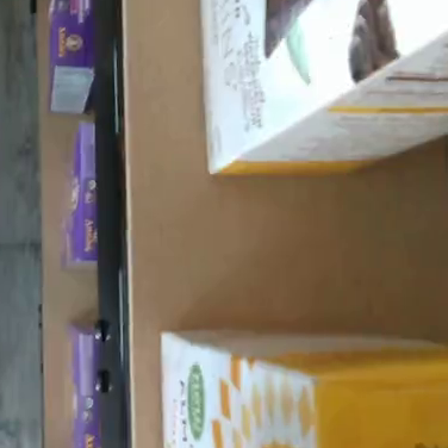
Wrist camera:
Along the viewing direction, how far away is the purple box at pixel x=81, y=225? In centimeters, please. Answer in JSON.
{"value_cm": 72}
